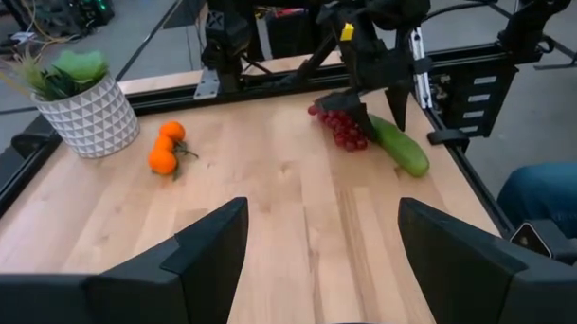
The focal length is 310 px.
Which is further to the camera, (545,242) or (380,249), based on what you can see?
(380,249)

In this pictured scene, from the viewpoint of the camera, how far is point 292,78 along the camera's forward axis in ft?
2.132

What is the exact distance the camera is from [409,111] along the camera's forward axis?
0.561m

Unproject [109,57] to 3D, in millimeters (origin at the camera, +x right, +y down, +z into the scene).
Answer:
(-1900, -1112, 3265)

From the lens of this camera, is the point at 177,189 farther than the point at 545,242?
Yes

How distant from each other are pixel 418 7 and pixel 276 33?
4.905ft

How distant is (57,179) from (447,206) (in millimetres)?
647

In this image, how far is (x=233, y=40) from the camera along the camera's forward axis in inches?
22.61

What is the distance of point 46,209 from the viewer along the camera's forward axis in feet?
1.645

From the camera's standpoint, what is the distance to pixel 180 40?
3.362 metres

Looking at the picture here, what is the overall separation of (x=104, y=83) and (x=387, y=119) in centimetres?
50.5

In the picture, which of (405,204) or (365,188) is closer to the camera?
(405,204)

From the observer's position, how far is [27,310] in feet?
0.121

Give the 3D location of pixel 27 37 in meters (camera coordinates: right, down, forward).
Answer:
(-3.198, -1.526, 3.777)

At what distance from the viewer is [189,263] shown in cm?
6.3

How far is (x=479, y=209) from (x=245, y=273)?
12.15 inches

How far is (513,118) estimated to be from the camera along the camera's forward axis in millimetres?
1740
